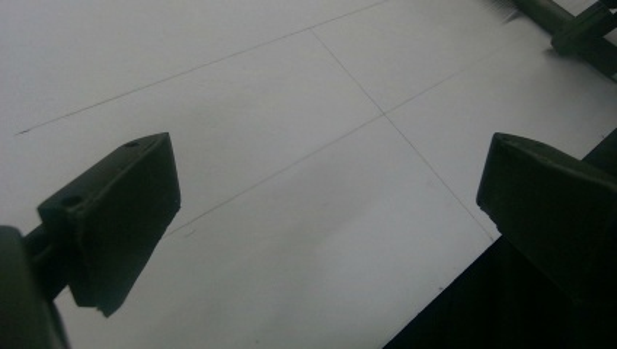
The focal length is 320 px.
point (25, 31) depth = 19.8 centimetres
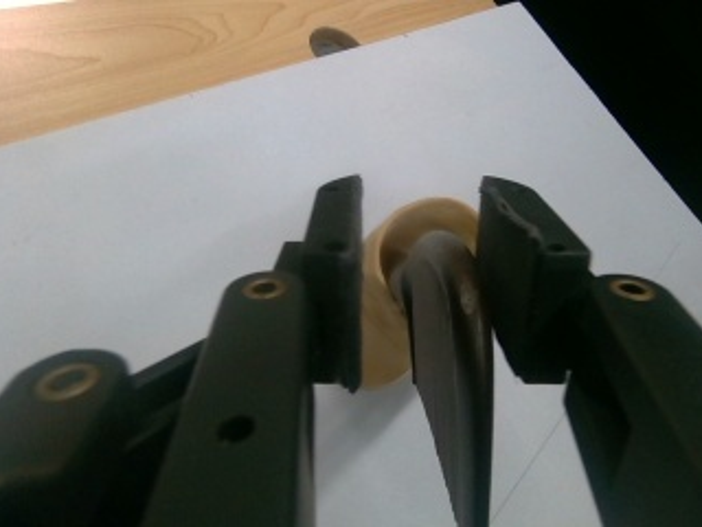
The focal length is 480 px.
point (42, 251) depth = 22.7 centimetres
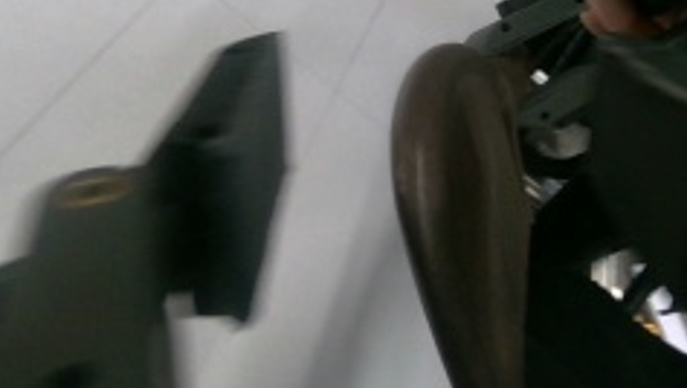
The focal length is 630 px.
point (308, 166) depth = 28.8 centimetres
